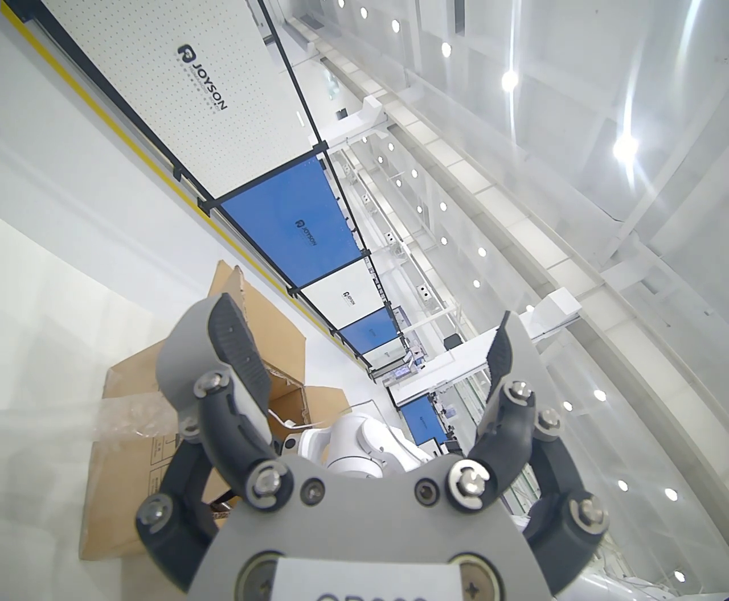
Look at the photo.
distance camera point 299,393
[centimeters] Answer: I'd say 59.1 centimeters.
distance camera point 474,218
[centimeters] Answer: I'd say 878.7 centimeters.
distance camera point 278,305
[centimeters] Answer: I'd say 294.9 centimeters.
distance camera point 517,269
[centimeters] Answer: I'd say 802.7 centimeters.
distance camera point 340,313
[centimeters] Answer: I'd say 425.4 centimeters.
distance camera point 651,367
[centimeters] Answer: I'd say 575.3 centimeters.
